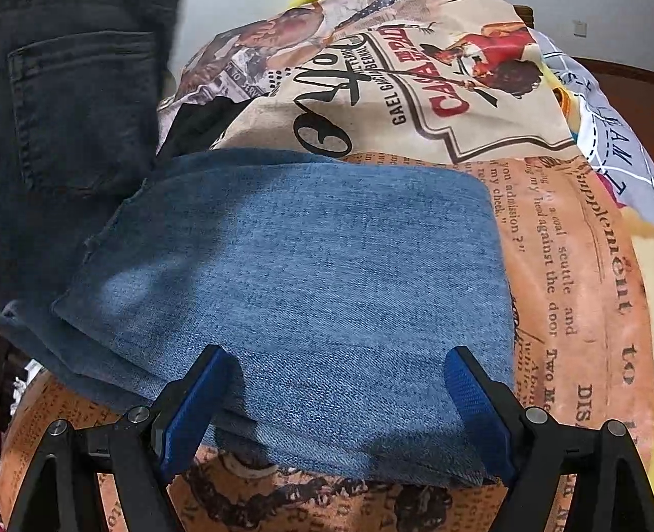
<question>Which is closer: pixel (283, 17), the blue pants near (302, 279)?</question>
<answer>The blue pants near (302, 279)</answer>
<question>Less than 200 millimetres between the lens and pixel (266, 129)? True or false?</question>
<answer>False</answer>
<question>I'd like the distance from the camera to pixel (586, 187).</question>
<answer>184 millimetres</answer>
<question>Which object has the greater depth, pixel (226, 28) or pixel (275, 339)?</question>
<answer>Pixel (226, 28)</answer>
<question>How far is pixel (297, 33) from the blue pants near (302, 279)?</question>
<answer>611 millimetres</answer>
